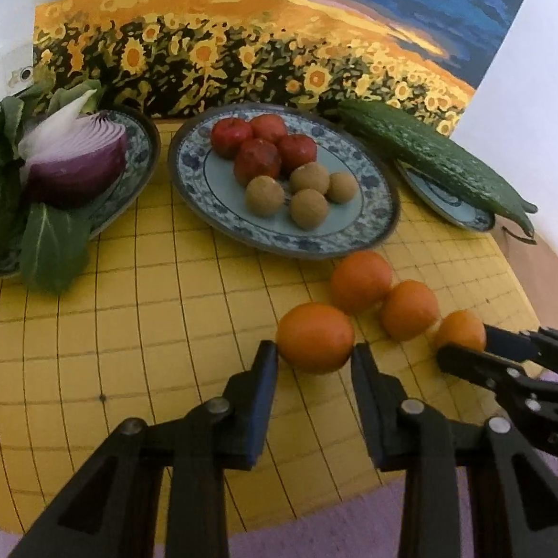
Question: the end orange at (314, 336), width
Answer: 32 mm.

Question: Which of the end orange at (314, 336) or the blue-patterned plate at (203, 176) is the shorter distance from the camera?
Answer: The end orange.

Question: How much distance separates the camera from the yellow grid board?
Answer: 136 mm.

